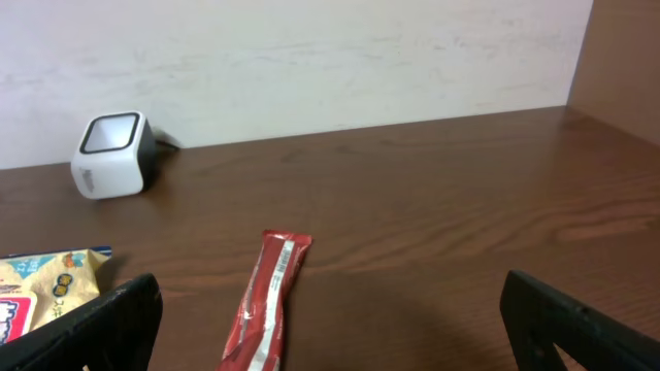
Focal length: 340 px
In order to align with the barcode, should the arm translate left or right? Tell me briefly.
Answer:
Easy: left.
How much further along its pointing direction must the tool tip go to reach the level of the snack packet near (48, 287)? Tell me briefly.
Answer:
Something like 14.2 cm.
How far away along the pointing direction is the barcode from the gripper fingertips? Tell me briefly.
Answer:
19.1 cm from the fingertips.
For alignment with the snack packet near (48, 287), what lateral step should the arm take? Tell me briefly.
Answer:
Close to 23.3 cm to the left.
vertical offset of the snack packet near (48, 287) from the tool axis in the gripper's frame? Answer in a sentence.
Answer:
The gripper should go 12.2 cm down.
